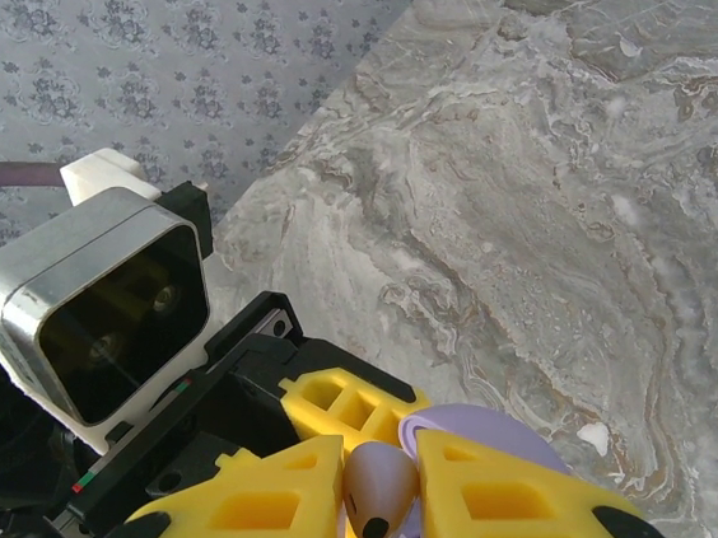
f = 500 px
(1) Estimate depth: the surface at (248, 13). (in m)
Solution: Approximately 0.635 m.
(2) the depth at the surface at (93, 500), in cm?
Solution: 12.4 cm.
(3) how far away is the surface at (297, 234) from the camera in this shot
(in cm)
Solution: The camera is 58.8 cm from the surface at (297, 234).
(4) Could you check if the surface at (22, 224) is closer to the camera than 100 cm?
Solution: yes
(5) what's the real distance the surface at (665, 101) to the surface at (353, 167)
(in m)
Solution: It's about 0.323 m.
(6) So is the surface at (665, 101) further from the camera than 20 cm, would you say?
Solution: yes
